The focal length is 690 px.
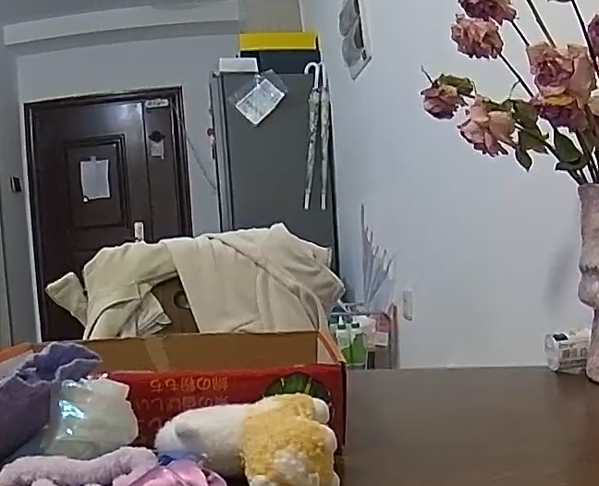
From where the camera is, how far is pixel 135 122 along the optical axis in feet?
16.178

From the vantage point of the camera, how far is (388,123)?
7.325ft

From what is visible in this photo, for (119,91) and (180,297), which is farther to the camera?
(119,91)

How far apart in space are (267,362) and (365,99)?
196.3cm

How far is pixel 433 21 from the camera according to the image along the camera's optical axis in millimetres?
1690

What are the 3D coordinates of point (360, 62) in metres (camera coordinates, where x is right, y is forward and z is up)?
(0.242, 2.507, 0.678)

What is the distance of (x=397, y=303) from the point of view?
2251 mm

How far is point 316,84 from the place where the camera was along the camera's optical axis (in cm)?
331.6

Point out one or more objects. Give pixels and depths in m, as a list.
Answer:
- lilac fluffy headband (70, 481): 0.334 m
- yellow-and-white plush (287, 451): 0.386 m
- red cardboard box (241, 386): 0.500 m
- purple pouch (19, 397): 0.384 m

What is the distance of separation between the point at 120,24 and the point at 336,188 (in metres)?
2.343

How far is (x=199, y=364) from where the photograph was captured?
0.719 metres

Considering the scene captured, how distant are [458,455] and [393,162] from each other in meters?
1.778

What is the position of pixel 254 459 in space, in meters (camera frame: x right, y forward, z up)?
(-0.025, 0.392, -0.127)

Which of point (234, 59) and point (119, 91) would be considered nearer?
point (234, 59)

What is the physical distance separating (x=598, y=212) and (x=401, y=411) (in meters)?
0.355

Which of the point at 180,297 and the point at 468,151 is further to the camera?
the point at 468,151

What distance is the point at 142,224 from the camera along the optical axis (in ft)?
16.196

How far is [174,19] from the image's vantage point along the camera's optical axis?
4.704m
